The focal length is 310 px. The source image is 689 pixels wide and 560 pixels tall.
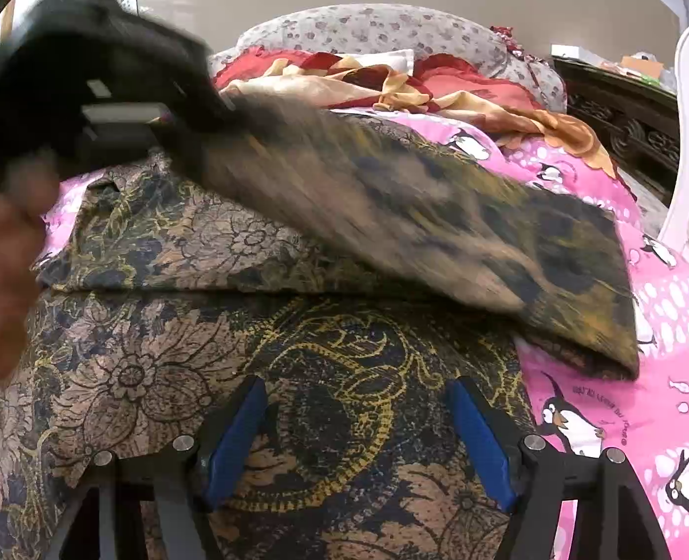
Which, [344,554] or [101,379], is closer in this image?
[344,554]

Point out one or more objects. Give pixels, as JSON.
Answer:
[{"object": "garment", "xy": [424, 218]}, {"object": "grey floral pillow", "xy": [376, 30]}, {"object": "pink penguin bedsheet", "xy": [688, 396]}]

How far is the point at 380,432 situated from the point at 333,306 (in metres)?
0.070

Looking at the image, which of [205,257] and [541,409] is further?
[205,257]

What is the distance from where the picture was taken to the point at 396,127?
261 mm

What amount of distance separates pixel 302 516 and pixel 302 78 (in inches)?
18.69

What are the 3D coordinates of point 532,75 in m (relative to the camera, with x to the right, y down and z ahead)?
(0.603, -0.686, 0.685)

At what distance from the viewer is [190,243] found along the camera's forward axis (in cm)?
20.3

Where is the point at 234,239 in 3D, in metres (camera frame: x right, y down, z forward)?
(-0.075, -0.028, 0.196)

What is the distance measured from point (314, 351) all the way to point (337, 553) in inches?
3.37

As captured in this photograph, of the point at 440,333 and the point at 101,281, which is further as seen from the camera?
the point at 101,281

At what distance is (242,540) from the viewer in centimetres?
6.9

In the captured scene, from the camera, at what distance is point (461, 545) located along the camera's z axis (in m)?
0.067

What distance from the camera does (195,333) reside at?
146mm

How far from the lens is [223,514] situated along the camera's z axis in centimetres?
7.7

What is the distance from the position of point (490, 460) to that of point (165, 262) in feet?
0.721

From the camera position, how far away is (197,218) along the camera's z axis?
0.223 meters

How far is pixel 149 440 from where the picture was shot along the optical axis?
9.9 centimetres
